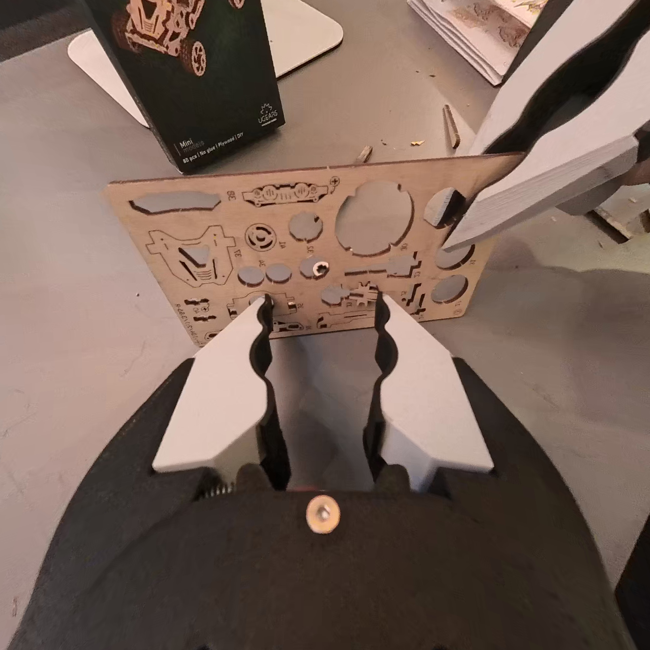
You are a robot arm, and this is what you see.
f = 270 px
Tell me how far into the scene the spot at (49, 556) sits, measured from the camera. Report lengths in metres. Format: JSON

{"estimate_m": 0.047}

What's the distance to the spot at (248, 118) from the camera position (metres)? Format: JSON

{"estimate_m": 0.202}

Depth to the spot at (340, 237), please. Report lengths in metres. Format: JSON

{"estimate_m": 0.194}

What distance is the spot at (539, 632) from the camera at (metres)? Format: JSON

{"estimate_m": 0.037}

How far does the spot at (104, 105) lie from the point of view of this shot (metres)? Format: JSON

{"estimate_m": 0.233}

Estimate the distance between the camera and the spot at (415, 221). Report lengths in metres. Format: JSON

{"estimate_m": 0.124}

